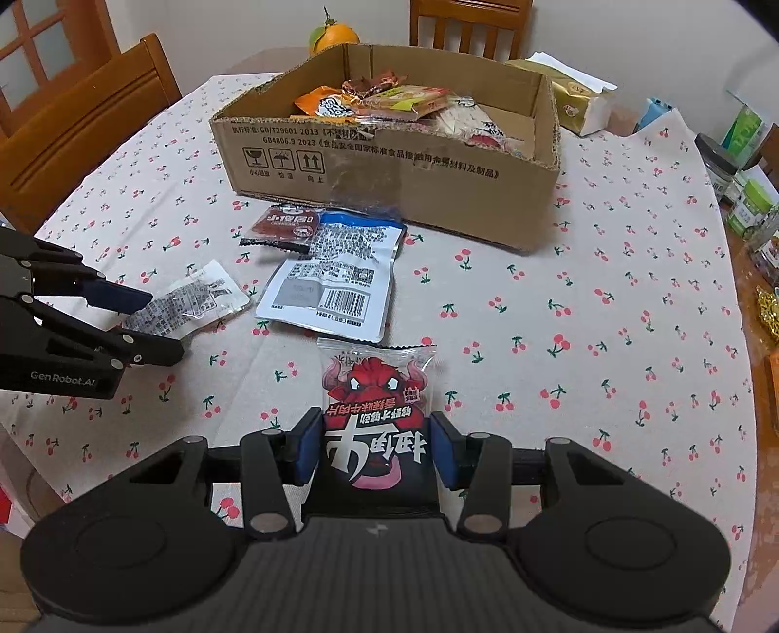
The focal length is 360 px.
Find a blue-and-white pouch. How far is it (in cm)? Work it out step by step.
Pixel: (336, 282)
Endpoints: (282, 263), (390, 284)
Size in pixels = √((390 − 282)² + (284 − 263)²) = 110 px
Real size ≈ 7.3 cm
Distance = focal length × real size ÷ size in pixels = 360 × 7.3 ÷ 110 = 23.9 cm
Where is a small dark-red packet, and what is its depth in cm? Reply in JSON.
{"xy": [287, 226], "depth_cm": 24.2}
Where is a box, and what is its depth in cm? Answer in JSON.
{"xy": [389, 160], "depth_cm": 21.5}
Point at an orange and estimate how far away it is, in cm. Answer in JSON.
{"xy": [333, 36], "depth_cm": 40.8}
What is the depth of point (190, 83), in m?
1.321
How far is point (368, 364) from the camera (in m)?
0.152
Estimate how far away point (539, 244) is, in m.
0.252
